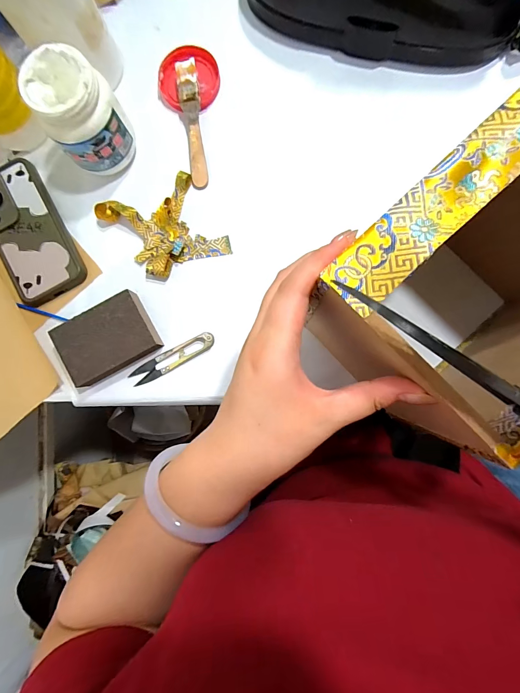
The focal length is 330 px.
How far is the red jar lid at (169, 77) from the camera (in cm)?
37.4
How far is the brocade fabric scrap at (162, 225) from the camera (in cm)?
36.4
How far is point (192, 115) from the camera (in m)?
0.358
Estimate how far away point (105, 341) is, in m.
0.340
